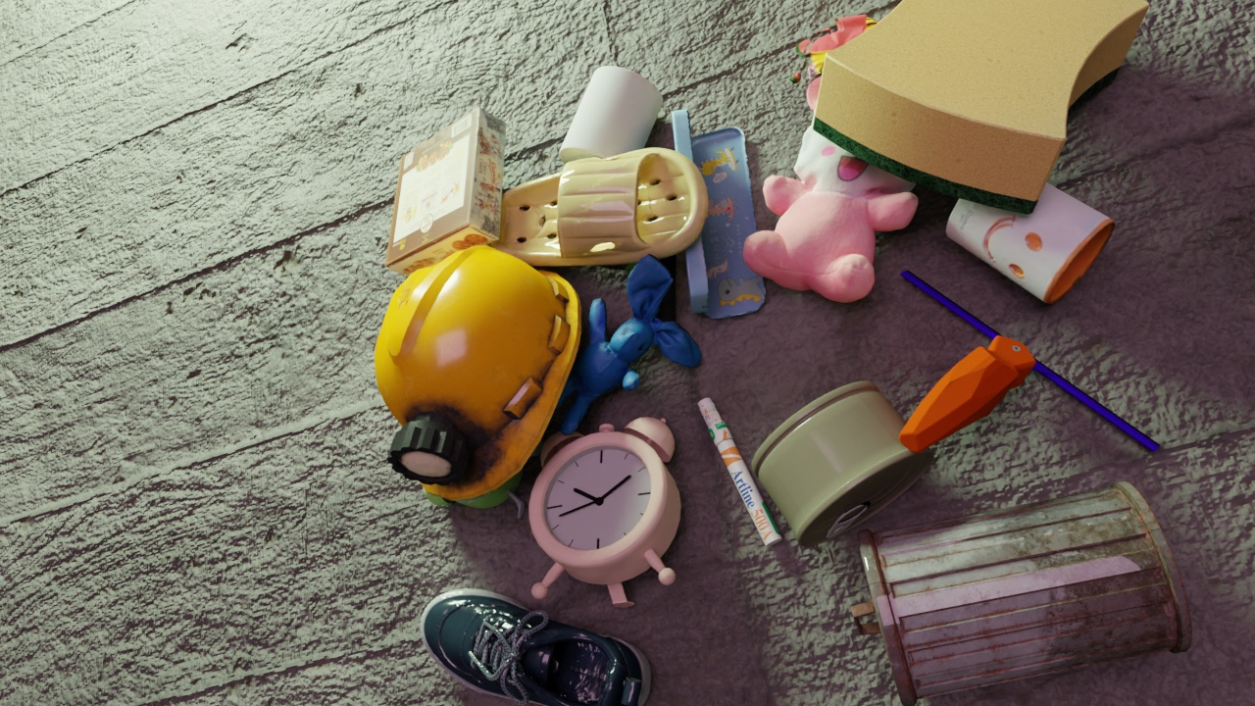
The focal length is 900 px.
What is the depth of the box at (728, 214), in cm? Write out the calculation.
Edges: (687, 111), (708, 317)
Physical size: about 20.2 cm
Apparent size = sqrt((708 - 687)^2 + (317 - 111)^2) = 207 px
Distance from the camera = focal length * physical size / apparent size = 900 * 20.2 / 207 = 87.8 cm
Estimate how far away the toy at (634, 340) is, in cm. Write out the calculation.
Edges: (559, 428), (701, 351)
Physical size: about 15.1 cm
Apparent size = sqrt((701 - 559)^2 + (428 - 351)^2) = 162 px
Distance from the camera = focal length * physical size / apparent size = 900 * 15.1 / 162 = 83.9 cm
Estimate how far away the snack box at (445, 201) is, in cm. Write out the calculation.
Edges: (502, 122), (390, 268)
Physical size: about 19.8 cm
Apparent size = sqrt((502 - 390)^2 + (268 - 122)^2) = 184 px
Distance from the camera = focal length * physical size / apparent size = 900 * 19.8 / 184 = 96.8 cm
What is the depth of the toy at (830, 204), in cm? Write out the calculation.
Edges: (859, 159), (786, 288)
Physical size: about 13.7 cm
Apparent size = sqrt((859 - 786)^2 + (288 - 159)^2) = 148 px
Distance from the camera = focal length * physical size / apparent size = 900 * 13.7 / 148 = 83.3 cm
